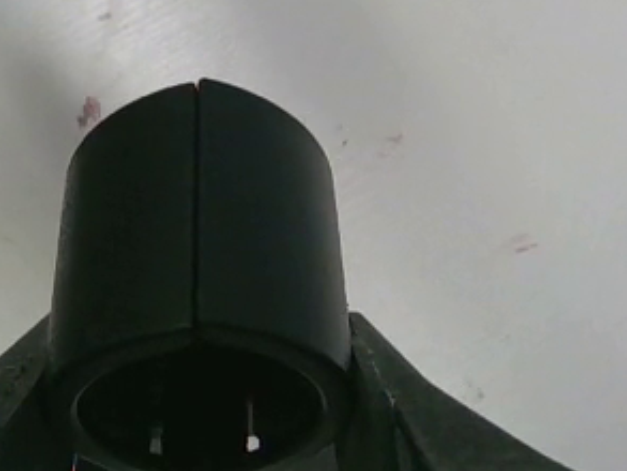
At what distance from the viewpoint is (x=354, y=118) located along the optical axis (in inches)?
16.84

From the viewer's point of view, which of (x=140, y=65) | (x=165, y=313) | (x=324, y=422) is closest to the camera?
(x=165, y=313)

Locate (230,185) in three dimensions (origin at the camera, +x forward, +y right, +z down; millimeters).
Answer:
(106, -11, -6)

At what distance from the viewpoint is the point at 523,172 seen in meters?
0.44

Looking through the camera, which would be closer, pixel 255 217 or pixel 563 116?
pixel 255 217

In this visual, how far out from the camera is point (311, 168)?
0.387 ft

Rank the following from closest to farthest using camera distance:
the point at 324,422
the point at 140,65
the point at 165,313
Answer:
the point at 165,313, the point at 324,422, the point at 140,65

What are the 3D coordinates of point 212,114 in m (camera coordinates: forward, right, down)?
(0.109, -0.013, -0.016)

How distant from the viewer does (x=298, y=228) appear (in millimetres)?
110

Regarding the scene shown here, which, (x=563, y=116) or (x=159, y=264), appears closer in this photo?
(x=159, y=264)

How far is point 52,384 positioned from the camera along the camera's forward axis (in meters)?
0.11

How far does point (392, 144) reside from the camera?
43.0 centimetres

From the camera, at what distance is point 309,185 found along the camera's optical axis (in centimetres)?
11.6

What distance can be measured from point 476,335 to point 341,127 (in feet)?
0.41

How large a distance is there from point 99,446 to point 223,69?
0.32 meters

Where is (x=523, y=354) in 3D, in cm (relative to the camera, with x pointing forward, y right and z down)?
(43.3, 10.4, 5.9)

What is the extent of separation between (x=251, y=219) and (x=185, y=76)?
1.078 ft

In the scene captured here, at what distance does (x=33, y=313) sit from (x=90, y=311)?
1.061 feet

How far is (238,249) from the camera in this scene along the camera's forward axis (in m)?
0.10

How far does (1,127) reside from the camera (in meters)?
0.41

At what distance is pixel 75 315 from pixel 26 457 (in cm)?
1.8

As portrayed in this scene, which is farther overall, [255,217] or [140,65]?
[140,65]

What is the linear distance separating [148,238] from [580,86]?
38.3 cm
